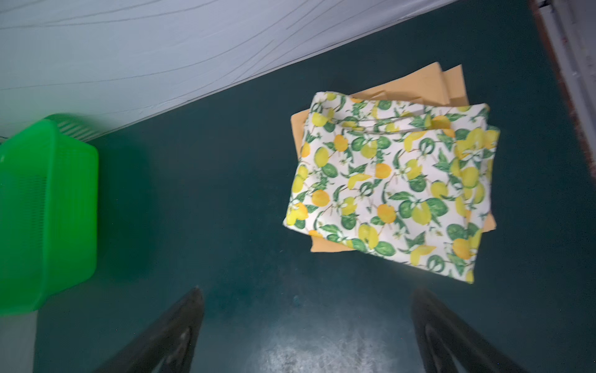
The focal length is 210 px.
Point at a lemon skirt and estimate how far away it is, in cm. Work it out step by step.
Pixel: (393, 180)
Edges: (377, 256), (412, 102)
Size in pixels = √((412 − 377)² + (256 − 102)²) = 158 px
Real size ≈ 19.5 cm
Distance from the camera = focal length × real size ÷ size in pixels = 210 × 19.5 ÷ 158 = 25.9 cm
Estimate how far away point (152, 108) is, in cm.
49.3
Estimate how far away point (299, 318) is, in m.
0.325
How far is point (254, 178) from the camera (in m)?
0.387
